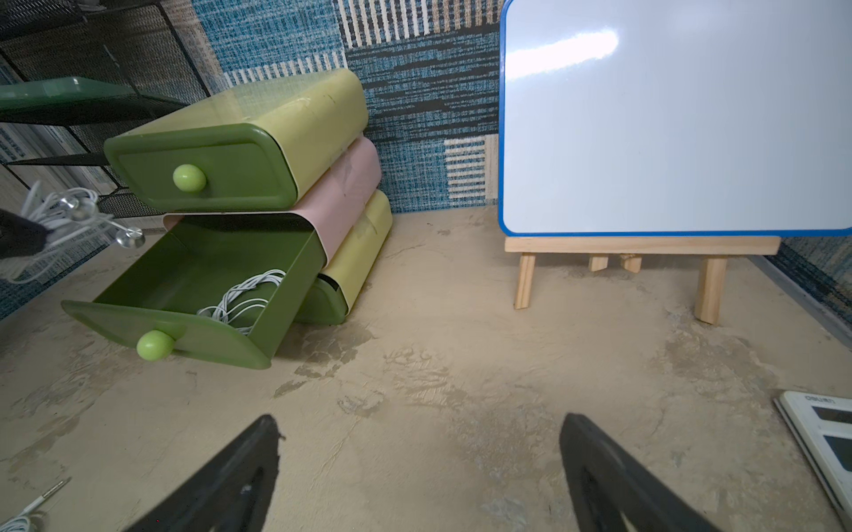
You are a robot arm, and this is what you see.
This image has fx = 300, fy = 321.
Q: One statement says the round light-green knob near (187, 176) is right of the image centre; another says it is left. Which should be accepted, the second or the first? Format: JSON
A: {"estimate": "the second"}
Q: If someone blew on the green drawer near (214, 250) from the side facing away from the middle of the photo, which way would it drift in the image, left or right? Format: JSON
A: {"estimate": "right"}
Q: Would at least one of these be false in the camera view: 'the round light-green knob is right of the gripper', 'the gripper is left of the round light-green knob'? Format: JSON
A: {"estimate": "yes"}
